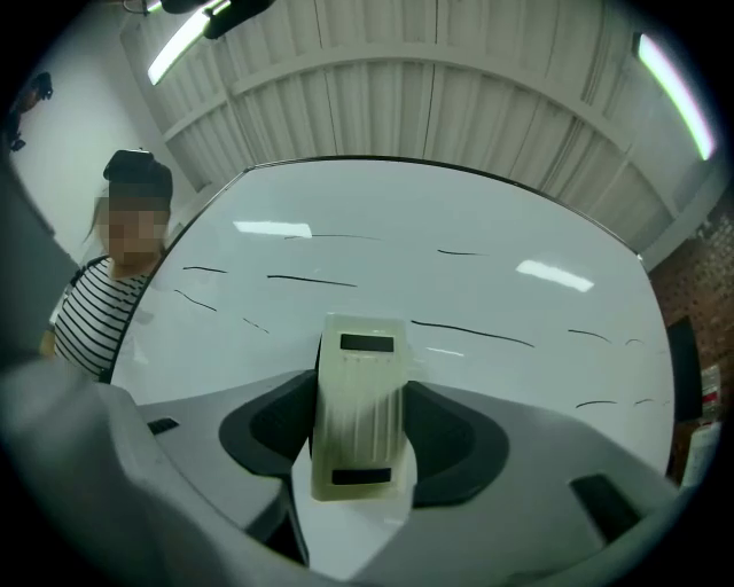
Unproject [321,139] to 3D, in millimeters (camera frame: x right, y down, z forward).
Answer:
(-362, -1220, 1085)

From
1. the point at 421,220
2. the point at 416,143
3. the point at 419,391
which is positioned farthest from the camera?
the point at 416,143

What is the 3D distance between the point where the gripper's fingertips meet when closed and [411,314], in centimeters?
6.2

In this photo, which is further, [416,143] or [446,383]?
[416,143]

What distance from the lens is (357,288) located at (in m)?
0.150

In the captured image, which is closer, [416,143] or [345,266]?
[345,266]

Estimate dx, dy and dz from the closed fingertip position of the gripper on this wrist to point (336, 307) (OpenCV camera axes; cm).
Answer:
(-1.9, -4.1, 3.6)

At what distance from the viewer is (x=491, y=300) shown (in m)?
0.136

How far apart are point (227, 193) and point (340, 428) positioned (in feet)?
1.501

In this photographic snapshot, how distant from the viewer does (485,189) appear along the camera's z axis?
0.221m

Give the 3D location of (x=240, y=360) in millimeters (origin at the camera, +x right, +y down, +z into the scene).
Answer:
(-109, 58, 124)

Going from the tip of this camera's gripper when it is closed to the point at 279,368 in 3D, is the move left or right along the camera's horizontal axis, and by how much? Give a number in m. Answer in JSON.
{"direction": "left", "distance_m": 0.062}

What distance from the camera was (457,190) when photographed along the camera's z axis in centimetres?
21.8

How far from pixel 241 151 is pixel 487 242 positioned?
87.24 inches

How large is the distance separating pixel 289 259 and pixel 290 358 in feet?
0.331

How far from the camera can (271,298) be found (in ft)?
0.496

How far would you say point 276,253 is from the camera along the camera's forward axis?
0.178m

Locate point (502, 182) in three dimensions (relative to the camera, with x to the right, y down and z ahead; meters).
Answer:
(0.245, -0.200, 0.235)

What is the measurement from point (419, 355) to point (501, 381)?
70 mm

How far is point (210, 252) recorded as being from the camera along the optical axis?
194 millimetres

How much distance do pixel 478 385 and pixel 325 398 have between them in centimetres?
10.7

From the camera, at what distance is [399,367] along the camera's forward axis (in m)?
0.096

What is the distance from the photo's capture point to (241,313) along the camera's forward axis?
0.145m

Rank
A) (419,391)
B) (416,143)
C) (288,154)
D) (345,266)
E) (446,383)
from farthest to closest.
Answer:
(288,154) > (416,143) > (345,266) > (446,383) > (419,391)

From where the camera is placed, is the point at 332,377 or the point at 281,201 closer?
the point at 332,377

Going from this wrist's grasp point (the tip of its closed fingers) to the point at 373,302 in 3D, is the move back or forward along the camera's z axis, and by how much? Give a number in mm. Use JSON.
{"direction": "forward", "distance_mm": 37}

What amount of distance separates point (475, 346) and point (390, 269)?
97 millimetres
